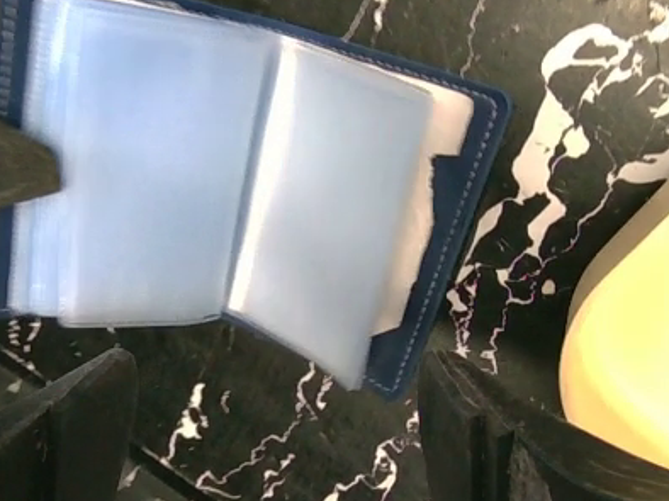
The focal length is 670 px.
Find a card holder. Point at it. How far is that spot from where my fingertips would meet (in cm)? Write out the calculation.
Where the fingertips would meet: pixel (275, 361), depth ≈ 14.9 cm
Card holder: pixel (274, 177), depth ≈ 20.9 cm
Ahead = object depth − fingertip depth = 20.9 − 14.9 = 6.0 cm
Right of the fingertips ≈ -0.4 cm
Down from the fingertips ≈ -5.1 cm
Straight-line distance = √(ahead² + right² + down²) = √(6.0² + (-0.4)² + (-5.1)²) = 7.9 cm
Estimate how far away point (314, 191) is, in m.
0.202
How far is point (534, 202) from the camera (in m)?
0.197
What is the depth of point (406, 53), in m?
0.199
